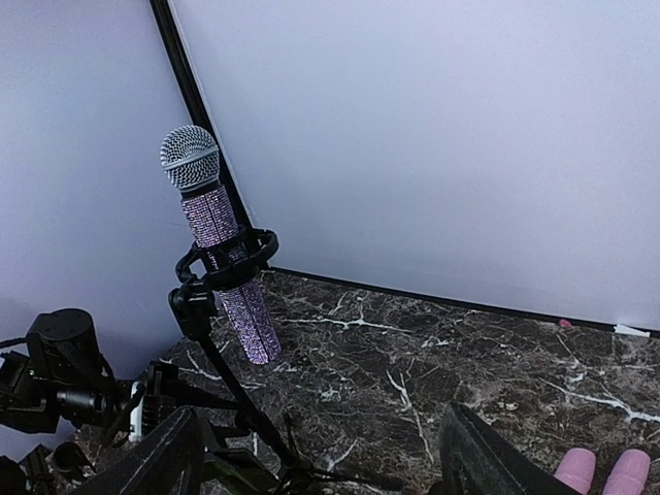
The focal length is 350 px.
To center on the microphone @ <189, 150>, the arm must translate left.
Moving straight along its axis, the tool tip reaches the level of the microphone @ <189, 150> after 8.1 inches.
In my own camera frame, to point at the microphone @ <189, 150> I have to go up.
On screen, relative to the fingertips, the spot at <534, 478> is lower.
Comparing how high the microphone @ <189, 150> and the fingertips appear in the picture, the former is higher.
